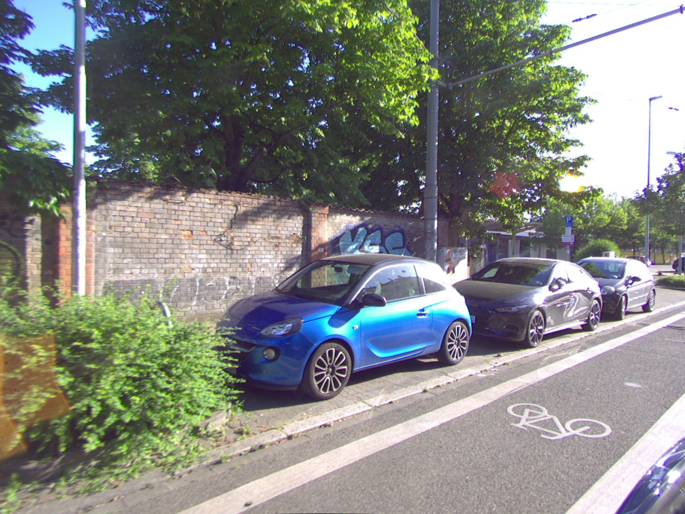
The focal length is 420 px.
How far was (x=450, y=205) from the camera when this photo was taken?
1520 cm

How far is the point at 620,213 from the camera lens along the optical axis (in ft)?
186

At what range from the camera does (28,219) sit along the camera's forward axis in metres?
5.60

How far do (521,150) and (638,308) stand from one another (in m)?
5.56

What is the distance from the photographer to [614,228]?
192ft

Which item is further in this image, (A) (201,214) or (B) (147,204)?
(A) (201,214)

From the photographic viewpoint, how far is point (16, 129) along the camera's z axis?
7337mm

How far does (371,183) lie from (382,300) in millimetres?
12219

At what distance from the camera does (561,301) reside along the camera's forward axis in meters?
7.89

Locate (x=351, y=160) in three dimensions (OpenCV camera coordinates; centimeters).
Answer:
(20, -219, 1005)

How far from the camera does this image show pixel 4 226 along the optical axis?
541 centimetres

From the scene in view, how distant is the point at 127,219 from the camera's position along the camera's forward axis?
6446 mm

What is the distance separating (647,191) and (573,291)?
17039 mm

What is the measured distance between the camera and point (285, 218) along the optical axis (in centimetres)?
850

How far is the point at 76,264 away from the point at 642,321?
1164 cm

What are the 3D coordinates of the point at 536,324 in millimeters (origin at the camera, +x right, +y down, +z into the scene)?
(3220, 1081, 7231)

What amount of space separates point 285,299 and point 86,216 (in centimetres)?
346

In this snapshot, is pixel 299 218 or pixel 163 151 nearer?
pixel 299 218

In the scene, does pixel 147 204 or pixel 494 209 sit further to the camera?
pixel 494 209

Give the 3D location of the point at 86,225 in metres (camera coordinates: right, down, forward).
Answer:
(-3.72, -0.44, 6.01)

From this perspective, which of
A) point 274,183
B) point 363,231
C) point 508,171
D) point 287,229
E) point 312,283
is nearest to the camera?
point 312,283

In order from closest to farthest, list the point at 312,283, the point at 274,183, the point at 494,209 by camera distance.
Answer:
the point at 312,283
the point at 274,183
the point at 494,209

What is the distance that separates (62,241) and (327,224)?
4952mm
